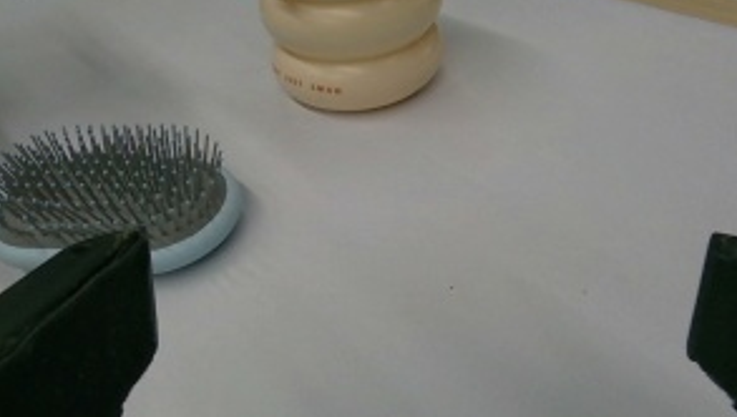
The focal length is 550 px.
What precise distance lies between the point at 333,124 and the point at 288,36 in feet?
0.176

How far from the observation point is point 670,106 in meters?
0.291

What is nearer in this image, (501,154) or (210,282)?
(210,282)

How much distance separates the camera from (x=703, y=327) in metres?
0.086

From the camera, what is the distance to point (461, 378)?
0.191 metres

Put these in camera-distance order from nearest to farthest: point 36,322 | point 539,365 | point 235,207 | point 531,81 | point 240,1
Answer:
point 36,322 → point 539,365 → point 235,207 → point 531,81 → point 240,1

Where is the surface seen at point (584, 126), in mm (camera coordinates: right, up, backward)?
(113, 43, -286)

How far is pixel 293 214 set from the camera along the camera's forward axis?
0.850 feet

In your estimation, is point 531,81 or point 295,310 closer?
point 295,310

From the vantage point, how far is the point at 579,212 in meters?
0.242

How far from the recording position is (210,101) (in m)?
0.340

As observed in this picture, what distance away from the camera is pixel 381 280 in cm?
22.5

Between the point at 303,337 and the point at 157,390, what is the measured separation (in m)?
0.056

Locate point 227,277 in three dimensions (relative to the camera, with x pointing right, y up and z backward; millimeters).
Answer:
(-60, -30, -235)

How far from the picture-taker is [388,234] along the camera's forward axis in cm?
24.3

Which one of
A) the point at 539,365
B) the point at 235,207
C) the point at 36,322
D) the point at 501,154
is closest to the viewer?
the point at 36,322

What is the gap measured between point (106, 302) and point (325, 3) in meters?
0.226

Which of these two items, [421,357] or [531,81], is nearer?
[421,357]

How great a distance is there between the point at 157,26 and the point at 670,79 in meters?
0.365

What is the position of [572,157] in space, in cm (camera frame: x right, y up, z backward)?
(10.0, 2.5, -27.0)

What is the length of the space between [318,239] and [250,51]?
0.196 m

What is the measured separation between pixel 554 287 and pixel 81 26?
1.394 feet

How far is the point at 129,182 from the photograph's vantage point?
24.4 centimetres
